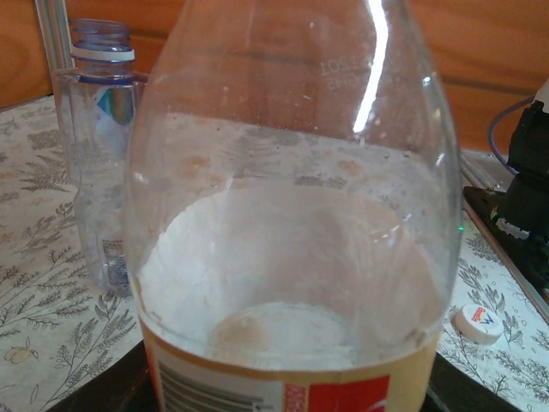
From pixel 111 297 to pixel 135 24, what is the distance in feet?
1.85

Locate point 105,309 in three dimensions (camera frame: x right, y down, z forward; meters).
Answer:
(-0.121, 0.075, 0.239)

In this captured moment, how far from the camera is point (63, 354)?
20.6 centimetres

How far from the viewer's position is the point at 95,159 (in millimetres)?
193

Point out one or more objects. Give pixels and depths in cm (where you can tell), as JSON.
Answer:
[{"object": "slim bluish bottle", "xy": [101, 164], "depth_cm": 19.5}, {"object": "loose white cap", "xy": [478, 323], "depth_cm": 26.0}, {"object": "red-orange label", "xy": [345, 396]}]

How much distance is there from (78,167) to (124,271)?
0.273ft

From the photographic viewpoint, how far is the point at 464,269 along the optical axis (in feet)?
1.10

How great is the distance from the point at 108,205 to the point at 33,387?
0.11 meters

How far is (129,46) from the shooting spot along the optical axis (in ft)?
0.62

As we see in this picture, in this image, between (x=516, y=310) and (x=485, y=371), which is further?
(x=516, y=310)

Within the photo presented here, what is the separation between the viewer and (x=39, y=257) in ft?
0.90

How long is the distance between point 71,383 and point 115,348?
0.03 meters

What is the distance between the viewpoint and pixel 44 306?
9.17 inches

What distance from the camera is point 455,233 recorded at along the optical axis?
39.5 cm

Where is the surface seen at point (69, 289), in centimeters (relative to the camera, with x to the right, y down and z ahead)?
(-15.5, 6.3, 24.9)

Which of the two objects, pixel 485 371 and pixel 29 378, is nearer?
pixel 29 378

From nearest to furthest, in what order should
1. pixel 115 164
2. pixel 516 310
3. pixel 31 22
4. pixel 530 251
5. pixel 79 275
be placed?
pixel 115 164
pixel 79 275
pixel 516 310
pixel 530 251
pixel 31 22

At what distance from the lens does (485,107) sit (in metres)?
0.64
